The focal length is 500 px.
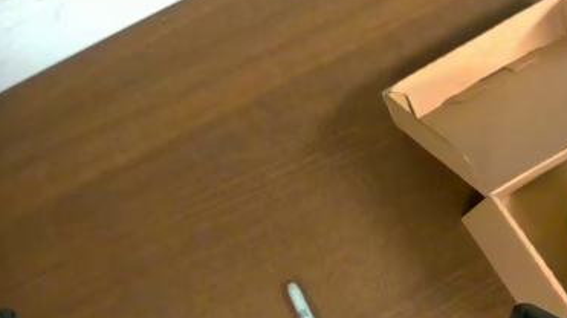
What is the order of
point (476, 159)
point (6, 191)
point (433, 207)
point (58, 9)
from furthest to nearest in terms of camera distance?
point (6, 191)
point (58, 9)
point (433, 207)
point (476, 159)

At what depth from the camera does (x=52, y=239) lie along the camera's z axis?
0.497 meters

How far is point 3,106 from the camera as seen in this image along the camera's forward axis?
21.64 inches

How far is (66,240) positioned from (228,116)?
0.677 ft

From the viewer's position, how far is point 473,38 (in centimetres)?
44.7

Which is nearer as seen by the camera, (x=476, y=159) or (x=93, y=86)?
(x=476, y=159)

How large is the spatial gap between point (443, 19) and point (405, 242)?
0.741ft

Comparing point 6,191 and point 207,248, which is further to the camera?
point 6,191

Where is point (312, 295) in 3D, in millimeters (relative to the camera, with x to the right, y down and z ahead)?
(26, 122, 445)

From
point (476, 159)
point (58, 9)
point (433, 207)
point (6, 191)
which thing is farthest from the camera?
point (6, 191)

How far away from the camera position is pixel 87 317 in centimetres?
47.0

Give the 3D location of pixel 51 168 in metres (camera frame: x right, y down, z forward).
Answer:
(-0.248, 0.011, 0.519)

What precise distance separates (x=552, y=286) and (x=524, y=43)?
240mm

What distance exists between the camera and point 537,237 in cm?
42.8

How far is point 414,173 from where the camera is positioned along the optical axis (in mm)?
461

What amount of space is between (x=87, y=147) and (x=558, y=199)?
0.456m

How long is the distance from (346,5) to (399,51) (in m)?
0.076

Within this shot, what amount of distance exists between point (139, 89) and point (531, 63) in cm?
38.4

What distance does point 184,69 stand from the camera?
0.527 m

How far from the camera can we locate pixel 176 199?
489 millimetres

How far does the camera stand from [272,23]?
52.6cm

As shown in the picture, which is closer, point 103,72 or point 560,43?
point 560,43

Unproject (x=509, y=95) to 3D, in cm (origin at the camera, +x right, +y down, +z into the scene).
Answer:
(18.9, -5.3, 42.1)
